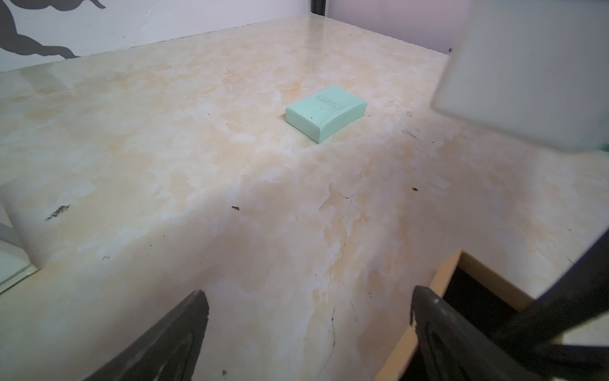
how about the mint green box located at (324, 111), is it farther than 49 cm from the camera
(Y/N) N
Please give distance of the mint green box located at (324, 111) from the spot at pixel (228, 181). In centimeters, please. 11.7 cm
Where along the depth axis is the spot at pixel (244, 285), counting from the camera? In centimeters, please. 12.6 cm
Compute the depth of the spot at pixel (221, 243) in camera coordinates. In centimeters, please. 14.2 cm
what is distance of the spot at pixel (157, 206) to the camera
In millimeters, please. 156 mm
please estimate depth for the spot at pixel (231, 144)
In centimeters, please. 20.6 cm
